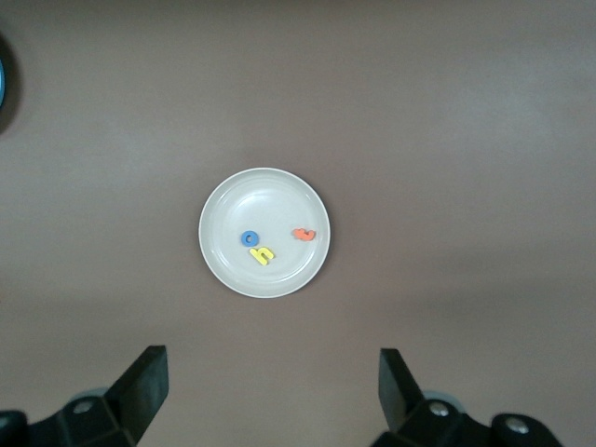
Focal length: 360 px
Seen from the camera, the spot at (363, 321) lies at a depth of 0.577 m.
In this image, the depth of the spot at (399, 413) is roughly 0.117 m.
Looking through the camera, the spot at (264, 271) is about 0.567 m away.
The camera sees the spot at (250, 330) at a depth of 0.585 m.
